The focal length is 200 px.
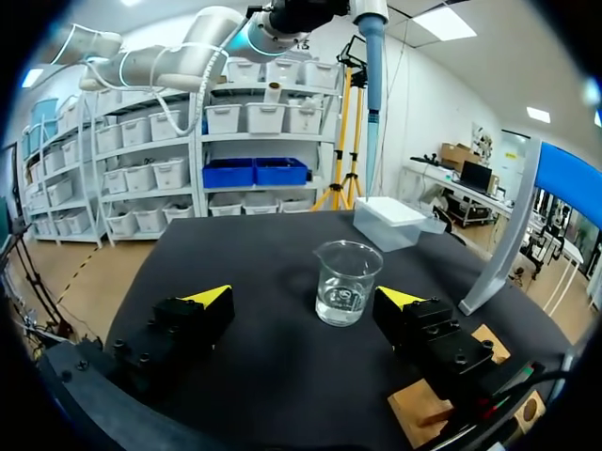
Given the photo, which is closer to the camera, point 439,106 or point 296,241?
point 296,241

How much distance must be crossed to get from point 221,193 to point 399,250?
1851mm

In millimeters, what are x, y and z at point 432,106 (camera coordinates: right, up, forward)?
(1925, 1709, 2190)

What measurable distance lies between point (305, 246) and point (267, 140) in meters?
1.843

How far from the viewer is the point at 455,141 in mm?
2536

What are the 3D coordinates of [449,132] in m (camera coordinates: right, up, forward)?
(2.402, 1.443, 2.434)

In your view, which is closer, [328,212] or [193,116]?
[328,212]

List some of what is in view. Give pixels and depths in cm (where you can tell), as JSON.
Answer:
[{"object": "tan block", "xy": [442, 405]}, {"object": "worktop", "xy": [274, 377], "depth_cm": 13.8}, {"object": "tip box", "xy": [400, 219], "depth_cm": 33.5}, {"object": "beaker", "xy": [348, 283]}]

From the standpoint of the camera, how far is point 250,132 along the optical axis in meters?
1.364

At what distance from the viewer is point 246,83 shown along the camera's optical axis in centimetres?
126.7

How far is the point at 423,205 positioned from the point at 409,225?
2572 millimetres

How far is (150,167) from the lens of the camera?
1.294 meters

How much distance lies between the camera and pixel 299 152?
6.768 feet

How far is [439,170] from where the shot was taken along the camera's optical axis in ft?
5.439

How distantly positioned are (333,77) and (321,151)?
83.8 centimetres

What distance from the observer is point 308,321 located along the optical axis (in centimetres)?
20.6

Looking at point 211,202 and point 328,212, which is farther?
point 211,202

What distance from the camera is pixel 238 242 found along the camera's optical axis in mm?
352
